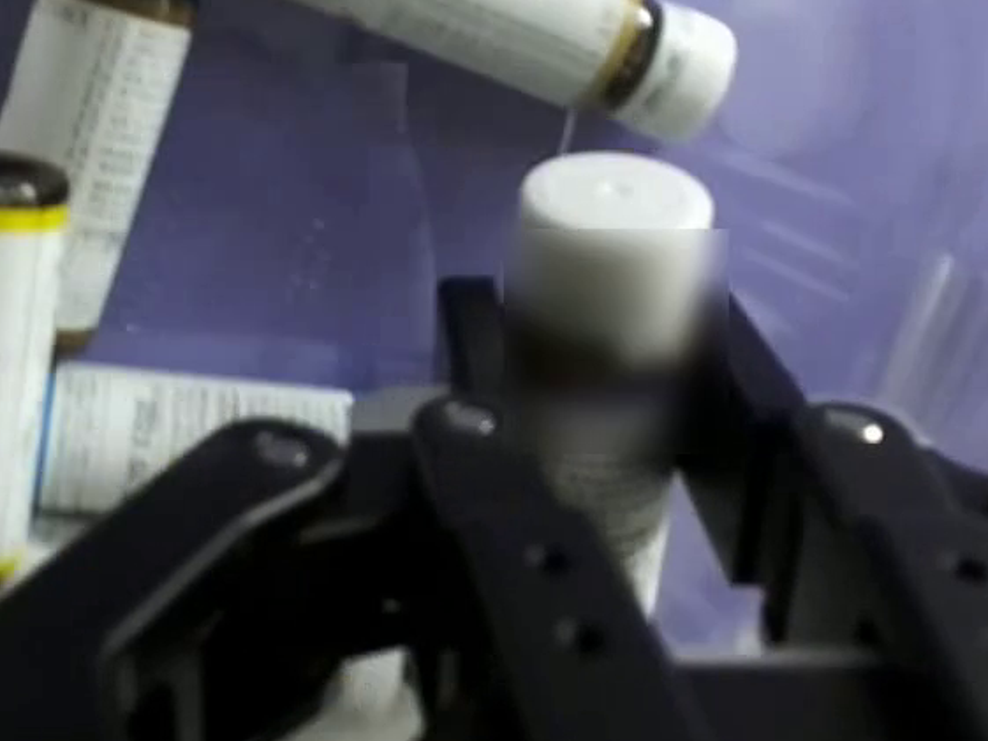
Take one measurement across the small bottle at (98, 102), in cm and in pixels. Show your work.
True size: about 2.3 cm
Edges: (12, 75), (164, 123)
Size in the image = sqrt((164 - 12)^2 + (123 - 75)^2) = 159 px
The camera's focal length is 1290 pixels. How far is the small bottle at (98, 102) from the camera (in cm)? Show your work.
Depth = focal length * true size / size in the image = 1290 * 2.3 / 159 = 18.7 cm
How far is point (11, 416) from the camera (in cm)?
18.4
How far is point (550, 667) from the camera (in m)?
0.086
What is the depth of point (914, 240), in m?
0.249
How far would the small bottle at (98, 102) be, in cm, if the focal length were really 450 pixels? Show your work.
Depth = focal length * true size / size in the image = 450 * 2.3 / 159 = 6.5 cm
